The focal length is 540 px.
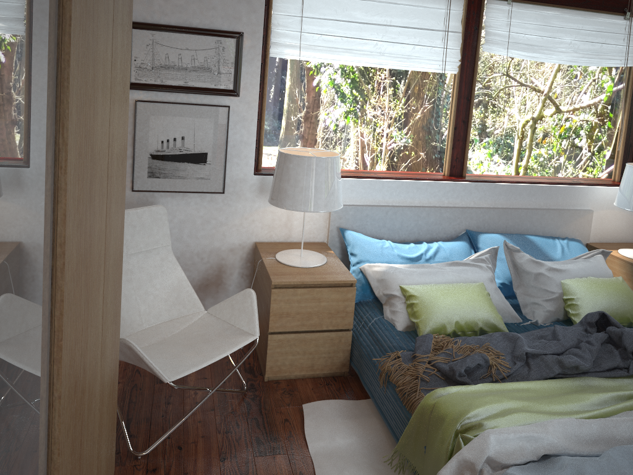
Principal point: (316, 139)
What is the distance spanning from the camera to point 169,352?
2289 mm

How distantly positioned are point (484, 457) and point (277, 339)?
3.90ft

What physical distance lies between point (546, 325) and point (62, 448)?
2638mm

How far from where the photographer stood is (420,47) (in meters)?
3.39

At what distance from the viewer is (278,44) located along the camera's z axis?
3.15 m

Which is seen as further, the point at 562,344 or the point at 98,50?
the point at 562,344

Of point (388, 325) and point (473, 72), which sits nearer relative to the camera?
point (388, 325)

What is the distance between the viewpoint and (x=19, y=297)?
1.88 ft

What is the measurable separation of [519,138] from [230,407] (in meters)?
2.49

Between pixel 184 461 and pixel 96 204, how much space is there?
153 cm

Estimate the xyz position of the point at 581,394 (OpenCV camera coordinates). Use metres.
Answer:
(1.00, 0.97, 2.05)

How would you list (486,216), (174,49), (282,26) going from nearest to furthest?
1. (174,49)
2. (282,26)
3. (486,216)

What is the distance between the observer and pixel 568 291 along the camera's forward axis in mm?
2905

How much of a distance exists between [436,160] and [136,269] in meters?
1.98

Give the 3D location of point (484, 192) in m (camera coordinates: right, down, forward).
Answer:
(1.09, 0.34, 3.51)

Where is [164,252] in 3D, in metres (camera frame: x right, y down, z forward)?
(-0.77, 0.56, 2.71)

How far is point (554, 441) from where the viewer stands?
68.8 inches

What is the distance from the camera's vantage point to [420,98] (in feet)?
11.4

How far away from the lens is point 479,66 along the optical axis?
3543mm

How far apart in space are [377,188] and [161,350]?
5.15 ft

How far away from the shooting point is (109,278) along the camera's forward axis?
1287 mm

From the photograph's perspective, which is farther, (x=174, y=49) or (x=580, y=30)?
(x=580, y=30)

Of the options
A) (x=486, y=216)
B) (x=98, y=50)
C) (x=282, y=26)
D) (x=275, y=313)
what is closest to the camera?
(x=98, y=50)
